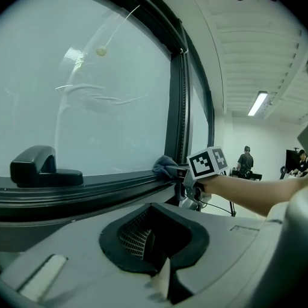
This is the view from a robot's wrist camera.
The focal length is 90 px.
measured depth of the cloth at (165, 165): 34.2 centimetres.
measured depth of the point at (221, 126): 222.1 centimetres.
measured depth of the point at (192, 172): 22.3 centimetres.
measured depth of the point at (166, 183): 29.5 centimetres.
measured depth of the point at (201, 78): 127.4 centimetres.
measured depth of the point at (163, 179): 29.5 centimetres.
